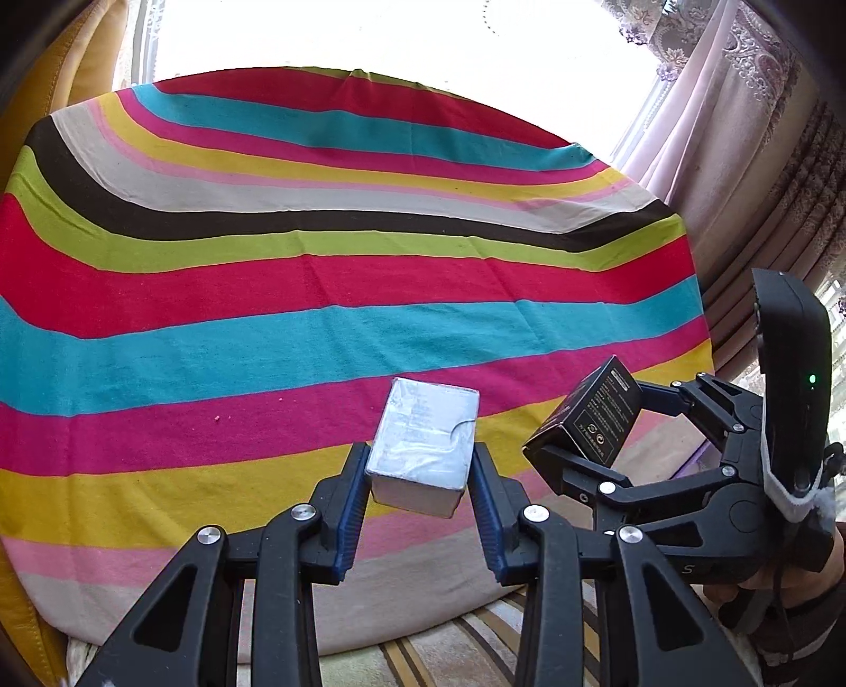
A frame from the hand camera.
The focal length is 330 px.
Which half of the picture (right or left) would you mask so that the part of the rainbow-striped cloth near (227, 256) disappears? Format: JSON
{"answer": "left"}
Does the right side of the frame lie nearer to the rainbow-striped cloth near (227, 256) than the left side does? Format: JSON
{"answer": "no"}
